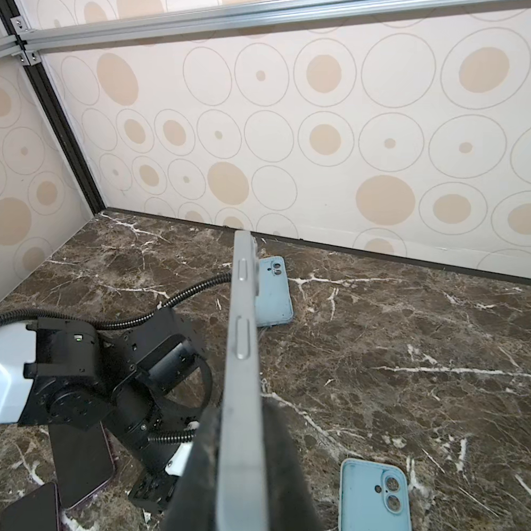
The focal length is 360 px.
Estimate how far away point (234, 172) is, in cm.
78.4
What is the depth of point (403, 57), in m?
0.523
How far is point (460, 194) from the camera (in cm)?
60.4
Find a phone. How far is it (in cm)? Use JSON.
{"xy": [372, 487], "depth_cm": 41.8}
